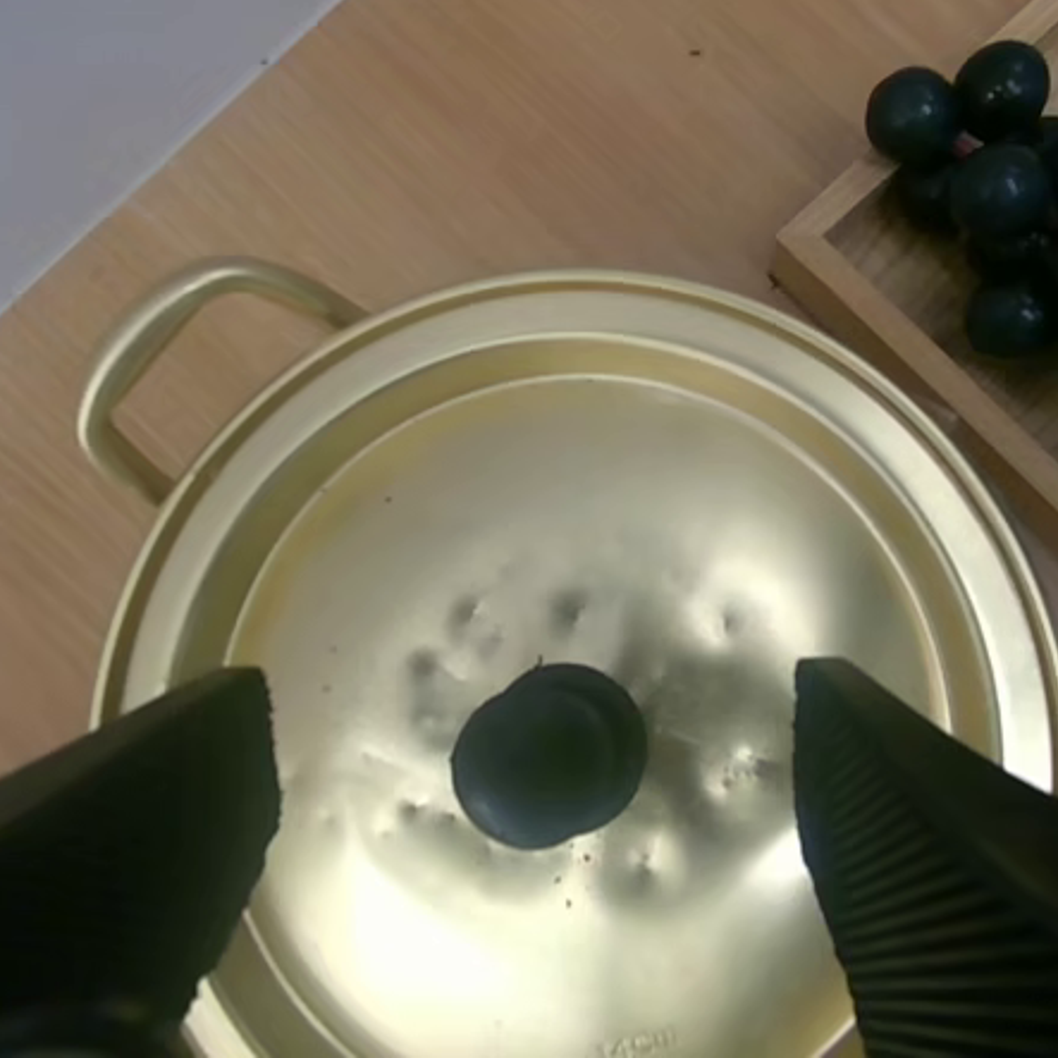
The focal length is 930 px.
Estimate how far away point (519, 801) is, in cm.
13.4
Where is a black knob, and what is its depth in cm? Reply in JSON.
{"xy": [550, 753], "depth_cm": 13.5}
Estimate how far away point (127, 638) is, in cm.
16.8
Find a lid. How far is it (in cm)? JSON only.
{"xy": [650, 533], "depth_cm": 16.7}
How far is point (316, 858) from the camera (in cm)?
16.5
